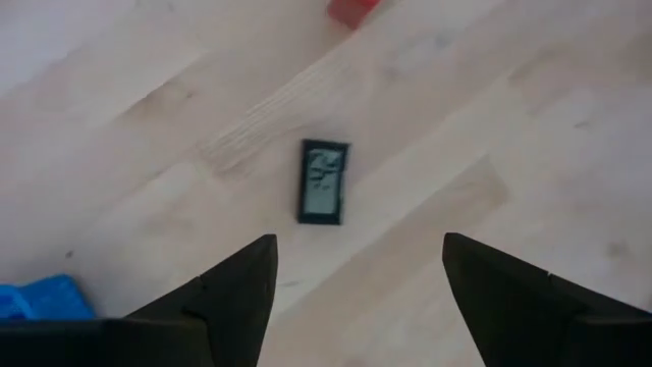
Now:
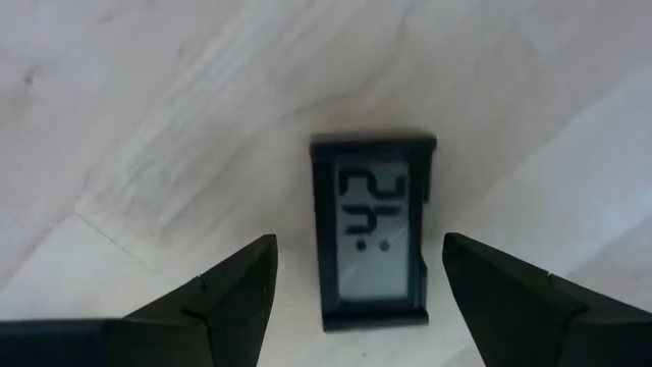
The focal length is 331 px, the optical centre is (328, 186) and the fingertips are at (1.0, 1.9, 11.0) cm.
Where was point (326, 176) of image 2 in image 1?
[307, 155]
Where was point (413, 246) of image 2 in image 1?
[336, 189]
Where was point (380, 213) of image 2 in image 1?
[326, 173]
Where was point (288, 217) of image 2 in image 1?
[285, 174]
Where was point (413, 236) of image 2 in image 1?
[337, 184]
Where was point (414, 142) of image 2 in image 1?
[343, 144]
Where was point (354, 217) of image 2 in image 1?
[315, 173]
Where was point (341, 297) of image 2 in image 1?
[306, 210]
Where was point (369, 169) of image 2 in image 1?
[324, 154]
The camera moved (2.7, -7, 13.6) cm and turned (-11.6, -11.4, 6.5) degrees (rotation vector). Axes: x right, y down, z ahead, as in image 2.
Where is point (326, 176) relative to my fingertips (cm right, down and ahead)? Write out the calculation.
Match in image 1: (307, 155)
Lens distortion: small
Corrected for the turn = (307, 155) rotated by (11.6, 11.4, -6.5) degrees = (366, 84)
Parallax in y = 84 - 176 = -92 px
Pixels from centre = 84 - 186 = -102 px
Depth = (focal length × move down - pixels from centre × move ahead) / parallax = (331 × (-7) - (-102) × 13.6) / (-92) = (-2317 - (-1387.2)) / (-92) = -929.8 / (-92) = 10.1 cm
Right of the camera = (x - centre x) × depth / focal length = (326 - 328) × 10.1 / 331 = -0.1 cm
Down from the camera = (y - centre y) × depth / focal length = (176 - 186) × 10.1 / 331 = -0.3 cm
From the fingertips = (right, down, depth) - fingertips = (-0.1, -0.3, 10.1) - (1.0, 1.9, 11.0) = (-1.1, -2.2, -0.9) cm
Between the fingers? no
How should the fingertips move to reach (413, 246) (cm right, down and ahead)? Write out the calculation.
Match in image 1: (336, 189)
Lens distortion: small
Corrected for the turn = (336, 189) rotated by (11.6, 11.4, -6.5) degrees = (400, 115)
Parallax in y = 115 - 246 = -131 px
Pixels from centre = 115 - 186 = -71 px
Depth = (focal length × move down - pixels from centre × move ahead) / parallax = (331 × (-7) - (-71) × 13.6) / (-131) = (-2317 - (-965.6)) / (-131) = -1351.4 / (-131) = 10.3 cm
Right of the camera = (x - centre x) × depth / focal length = (413 - 328) × 10.3 / 331 = 2.6 cm
Down from the camera = (y - centre y) × depth / focal length = (246 - 186) × 10.3 / 331 = 1.9 cm
From the fingertips = (right, down, depth) - fingertips = (2.6, 1.9, 10.3) - (1.0, 1.9, 11.0) = (1.6, 0.0, -0.7) cm
Between the fingers? yes
